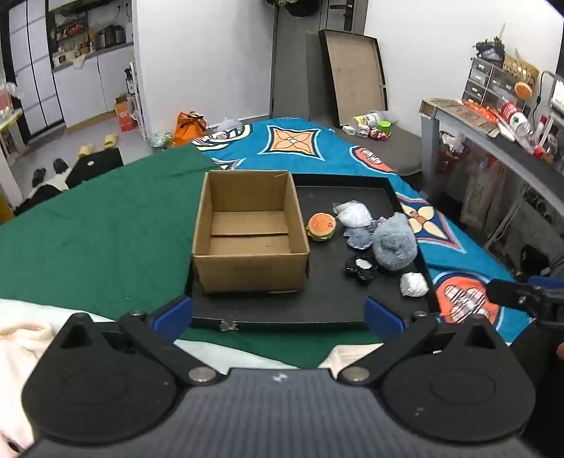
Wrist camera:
Input: Camera-to-point at 422,72 range?
Output: ~82.1 cm.
Input: Find the distance between the point at 240,195 and the camera.
Output: ~49.3 cm.
Input: How far off is the point at 453,139 from whoever took this picture?
Output: ~78.4 cm.
Input: Give me the depth of the point at 458,232.
Output: ~52.1 cm.
Input: So is the point at 180,254 further from the camera than 35 cm, would you say? Reply YES or NO.
Output: YES.
Input: So how far away from us is the point at 451,142 in this picture?
Output: ~79.3 cm.
Input: How far does the camera sit from the point at 87,126?
Output: ~199.8 cm.
Input: How far is the point at 451,142 located from the point at 458,232?
Output: ~49.6 cm.
